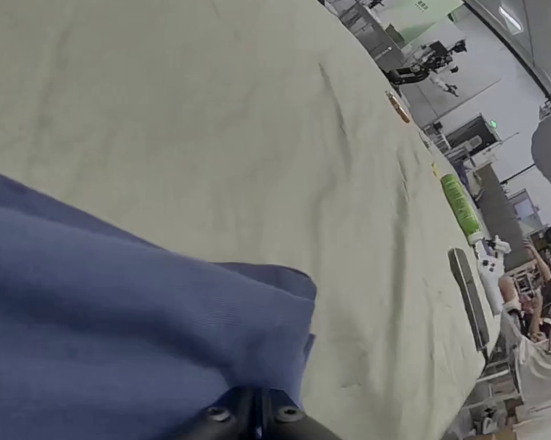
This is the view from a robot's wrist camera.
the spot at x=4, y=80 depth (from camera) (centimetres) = 10.3
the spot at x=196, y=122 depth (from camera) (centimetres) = 18.4
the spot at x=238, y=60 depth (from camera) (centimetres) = 26.4
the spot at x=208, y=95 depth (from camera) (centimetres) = 20.7
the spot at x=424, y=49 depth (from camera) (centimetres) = 381.8
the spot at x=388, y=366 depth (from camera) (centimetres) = 20.6
